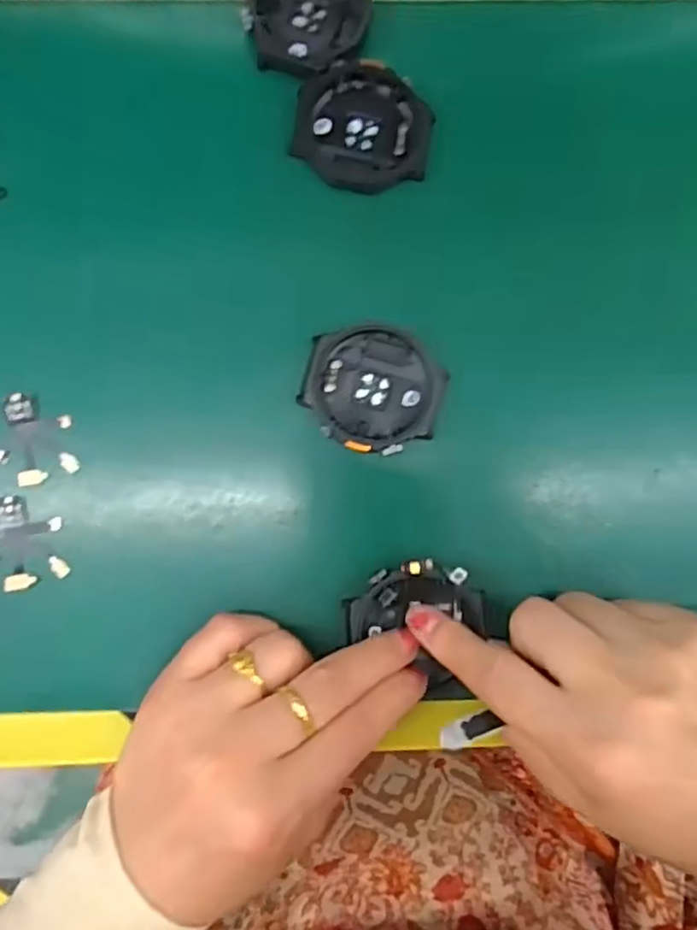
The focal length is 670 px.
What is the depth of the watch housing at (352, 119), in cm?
26.7
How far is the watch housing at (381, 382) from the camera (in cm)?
26.1
